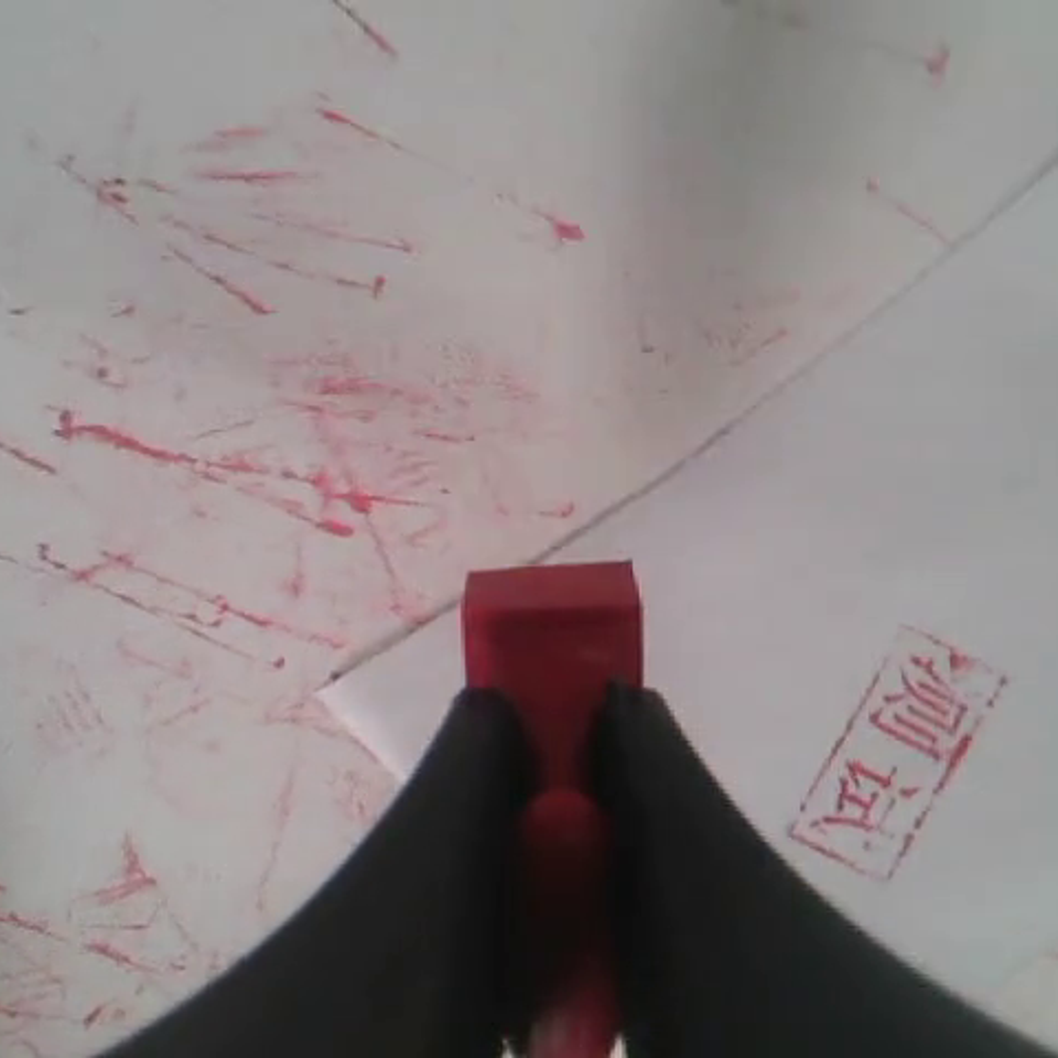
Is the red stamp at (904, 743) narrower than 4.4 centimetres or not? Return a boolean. True
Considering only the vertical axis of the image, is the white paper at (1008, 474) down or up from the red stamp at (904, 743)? up
